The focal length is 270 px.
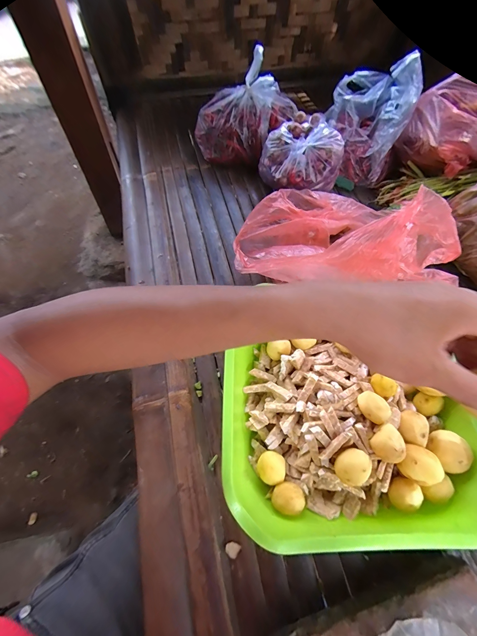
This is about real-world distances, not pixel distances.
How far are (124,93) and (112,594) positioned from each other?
110.9 cm

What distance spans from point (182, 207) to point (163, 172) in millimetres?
124

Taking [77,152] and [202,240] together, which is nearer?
[202,240]

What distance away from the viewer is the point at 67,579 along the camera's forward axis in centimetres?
33.1

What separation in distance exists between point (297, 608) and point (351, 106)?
0.817m

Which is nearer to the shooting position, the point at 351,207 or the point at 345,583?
the point at 345,583

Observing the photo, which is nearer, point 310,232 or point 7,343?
point 7,343

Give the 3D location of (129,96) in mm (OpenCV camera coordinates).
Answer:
(-320, -652, 787)

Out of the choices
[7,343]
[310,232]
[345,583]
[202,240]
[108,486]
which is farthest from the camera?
[108,486]

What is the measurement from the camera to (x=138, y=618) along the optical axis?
30.9 cm

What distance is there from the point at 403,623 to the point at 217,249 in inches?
20.88

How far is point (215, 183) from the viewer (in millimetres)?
617

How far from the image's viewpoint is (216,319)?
0.184 meters

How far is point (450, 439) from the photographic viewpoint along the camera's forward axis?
28.6 cm

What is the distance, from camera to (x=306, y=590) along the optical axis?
28.8 cm

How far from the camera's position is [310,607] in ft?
0.923

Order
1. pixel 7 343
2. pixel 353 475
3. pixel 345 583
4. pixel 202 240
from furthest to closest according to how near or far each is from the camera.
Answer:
pixel 202 240
pixel 345 583
pixel 353 475
pixel 7 343

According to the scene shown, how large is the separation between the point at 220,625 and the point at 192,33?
1166mm

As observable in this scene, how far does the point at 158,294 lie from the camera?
0.201m

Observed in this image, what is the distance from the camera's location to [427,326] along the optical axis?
0.159 metres

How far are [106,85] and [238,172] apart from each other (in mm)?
538

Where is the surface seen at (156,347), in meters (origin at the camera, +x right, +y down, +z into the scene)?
(-0.066, 0.024, 0.217)

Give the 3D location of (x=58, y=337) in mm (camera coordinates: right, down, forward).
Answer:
(-134, 15, 200)
